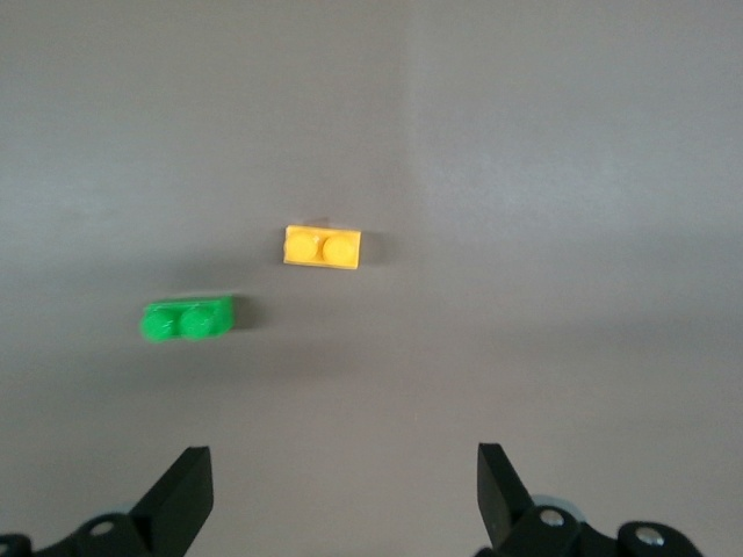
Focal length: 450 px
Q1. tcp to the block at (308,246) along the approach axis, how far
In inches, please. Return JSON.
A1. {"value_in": 8.4}

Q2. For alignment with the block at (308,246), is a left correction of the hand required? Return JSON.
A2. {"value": true}

